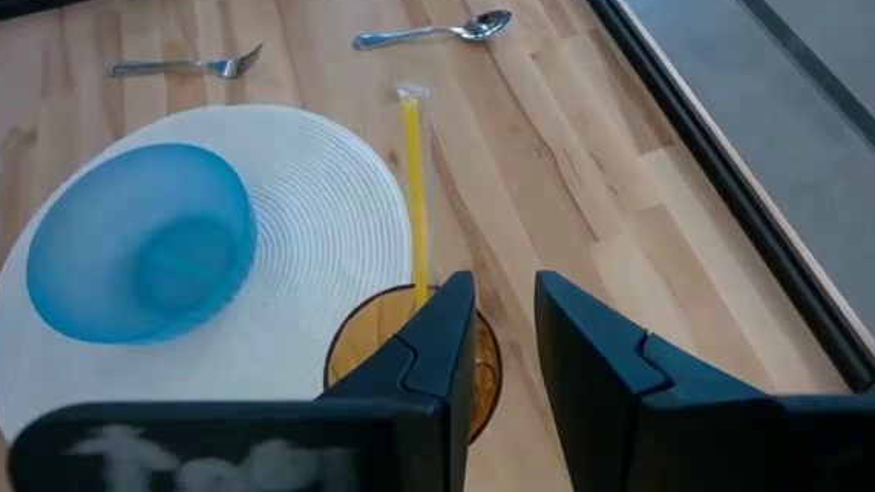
Prompt: Width of the bowl at column 141, row 252 please.
1) 169 millimetres
2) 296 millimetres
Response: 1

Prompt: Estimate the camera's range to the fork at column 227, row 68.
1) 552 millimetres
2) 278 millimetres
Response: 1

